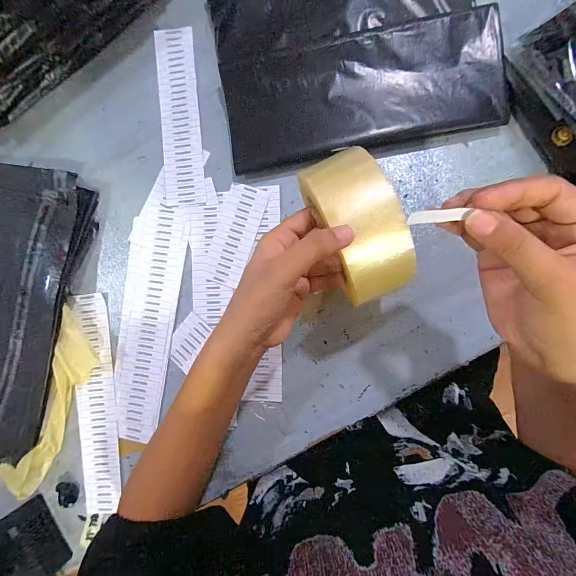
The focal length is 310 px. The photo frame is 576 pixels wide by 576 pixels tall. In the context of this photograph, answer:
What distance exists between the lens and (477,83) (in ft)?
1.002

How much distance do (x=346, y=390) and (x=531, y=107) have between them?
0.340 m

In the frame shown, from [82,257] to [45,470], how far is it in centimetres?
22.6

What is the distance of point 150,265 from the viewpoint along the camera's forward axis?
337 mm

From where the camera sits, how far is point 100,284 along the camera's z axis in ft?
1.134

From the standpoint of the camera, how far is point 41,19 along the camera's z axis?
0.296 m

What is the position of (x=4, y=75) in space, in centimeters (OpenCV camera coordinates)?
(-28.6, -21.4, 31.0)

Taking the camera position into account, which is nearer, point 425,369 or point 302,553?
point 302,553

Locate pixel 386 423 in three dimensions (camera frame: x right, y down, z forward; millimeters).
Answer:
(110, 152, 344)

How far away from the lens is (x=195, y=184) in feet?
1.116

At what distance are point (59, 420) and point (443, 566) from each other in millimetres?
372

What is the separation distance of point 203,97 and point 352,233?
26.5cm

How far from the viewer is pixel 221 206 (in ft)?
1.103

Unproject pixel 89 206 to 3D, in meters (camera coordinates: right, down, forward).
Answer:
(-0.218, -0.090, 0.338)

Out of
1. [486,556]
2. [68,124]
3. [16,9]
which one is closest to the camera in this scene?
[486,556]

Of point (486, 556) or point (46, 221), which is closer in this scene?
point (486, 556)

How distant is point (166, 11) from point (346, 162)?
12.31 inches

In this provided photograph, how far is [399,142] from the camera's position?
31.8cm

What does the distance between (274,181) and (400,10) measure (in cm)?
21.2

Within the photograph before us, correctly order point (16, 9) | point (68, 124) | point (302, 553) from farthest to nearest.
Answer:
point (68, 124), point (16, 9), point (302, 553)

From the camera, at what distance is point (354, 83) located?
31.3 cm

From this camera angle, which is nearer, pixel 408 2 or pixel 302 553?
pixel 302 553

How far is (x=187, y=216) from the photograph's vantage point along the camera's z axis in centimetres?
33.8
